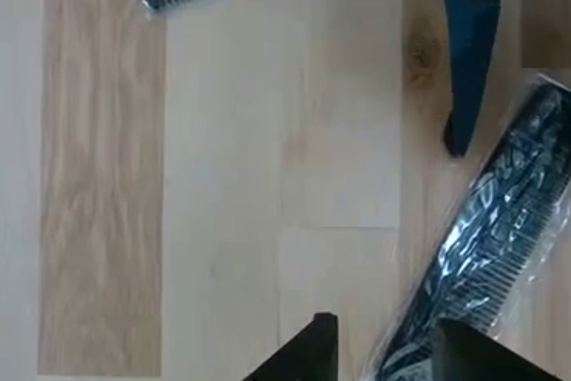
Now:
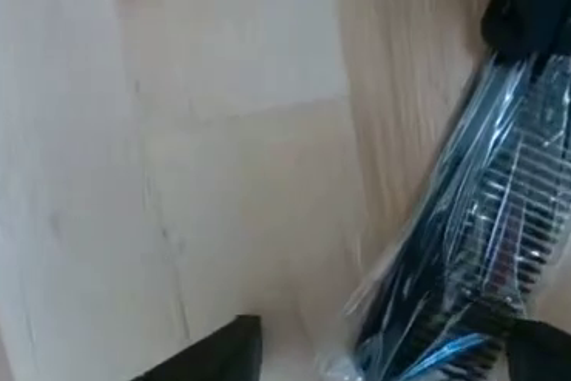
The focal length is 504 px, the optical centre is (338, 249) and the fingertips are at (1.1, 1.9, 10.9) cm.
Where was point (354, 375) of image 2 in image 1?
out of view
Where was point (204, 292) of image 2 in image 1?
[293, 318]
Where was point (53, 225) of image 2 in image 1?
[211, 269]
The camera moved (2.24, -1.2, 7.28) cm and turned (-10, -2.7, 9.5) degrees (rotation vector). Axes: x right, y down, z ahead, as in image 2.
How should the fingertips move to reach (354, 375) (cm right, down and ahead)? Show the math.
Same point in image 1: out of view, so can't triangulate
Depth ≈ 10.6 cm
Right of the camera = (x - centre x) · depth / focal length = (354 - 338) · 10.6 / 504 = 0.3 cm
Down from the camera = (y - centre y) · depth / focal length = (375 - 249) · 10.6 / 504 = 2.6 cm
From the fingertips = (right, down, depth) - fingertips = (0.3, 2.6, 10.6) - (1.1, 1.9, 10.9) = (-0.8, 0.7, -0.3) cm
Is that point where the fingertips would close? yes
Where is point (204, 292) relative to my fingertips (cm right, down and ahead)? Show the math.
Same point in image 1: (293, 318)
Lens distortion: small
With the camera's turn undone = (293, 318) rotated by (10, 2.7, -9.5) degrees = (322, 234)
Parallax in x = 322 - 204 = 118 px
Pixels from centre = 322 - 338 = -16 px
Depth = (focal length · move right - pixels from centre · move ahead) / parallax = (504 · 2.24 - (-16) · 7.28) / 118 = (1128.96 - (-116.48)) / 118 = 1245.44 / 118 = 10.6 cm
Right of the camera = (x - centre x) · depth / focal length = (204 - 338) · 10.6 / 504 = -2.8 cm
Down from the camera = (y - centre y) · depth / focal length = (292 - 249) · 10.6 / 504 = 0.9 cm
From the fingertips = (right, down, depth) - fingertips = (-2.8, 0.9, 10.6) - (1.1, 1.9, 10.9) = (-3.9, -1.0, -0.3) cm
Is that point where the fingertips would close? maybe
